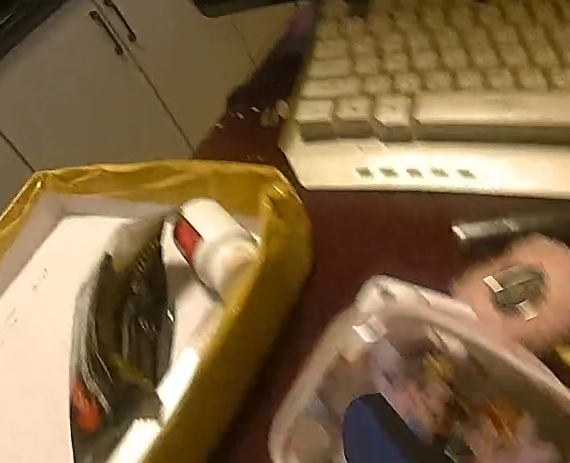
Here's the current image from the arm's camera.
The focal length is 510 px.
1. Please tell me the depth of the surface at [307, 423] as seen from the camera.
It's 14.7 centimetres away.
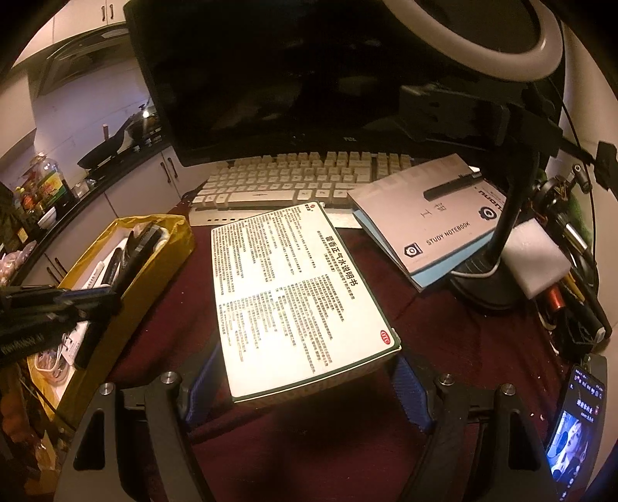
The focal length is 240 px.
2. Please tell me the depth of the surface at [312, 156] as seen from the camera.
It's 35.5 centimetres away.
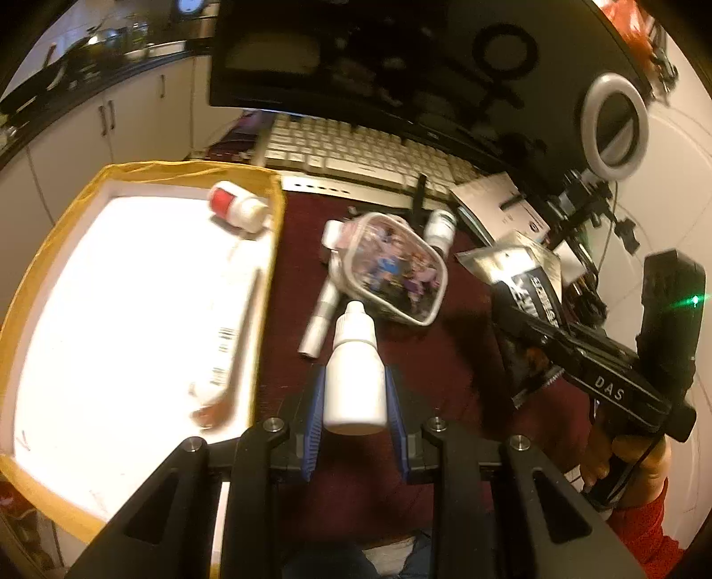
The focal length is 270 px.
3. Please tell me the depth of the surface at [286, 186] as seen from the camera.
It's 29.4 centimetres away.
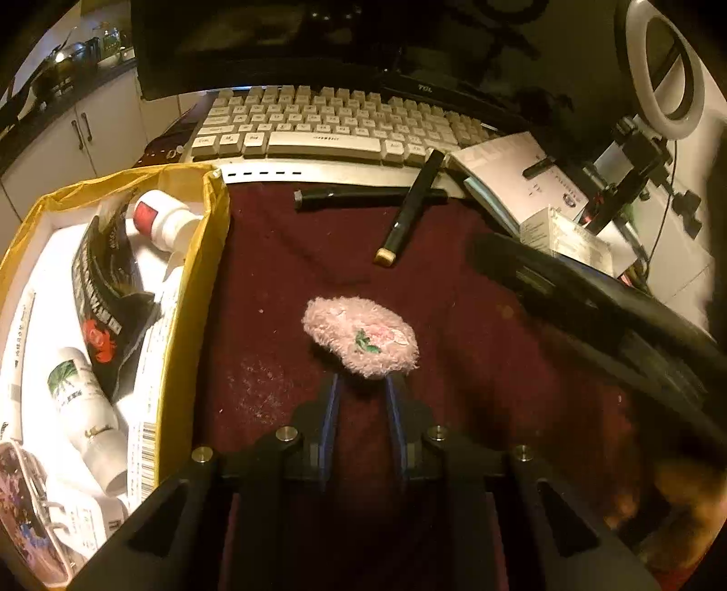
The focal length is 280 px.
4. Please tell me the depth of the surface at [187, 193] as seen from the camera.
It's 16.1 centimetres away.
